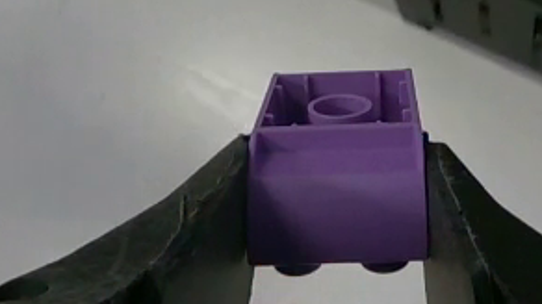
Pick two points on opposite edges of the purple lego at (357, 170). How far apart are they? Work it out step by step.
True size ≈ 3.1 cm
Endpoints: (249, 173), (424, 169)
Apparent size = √((424 − 249)² + (173 − 169)²) = 175 px
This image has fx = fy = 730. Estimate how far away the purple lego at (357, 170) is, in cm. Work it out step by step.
Depth = focal length × true size / apparent size = 730 × 3.1 / 175 = 12.9 cm
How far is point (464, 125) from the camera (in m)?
0.457
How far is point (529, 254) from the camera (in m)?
0.088
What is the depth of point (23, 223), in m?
0.494
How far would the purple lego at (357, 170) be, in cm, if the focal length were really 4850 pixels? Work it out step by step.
Depth = focal length × true size / apparent size = 4850 × 3.1 / 175 = 85.9 cm
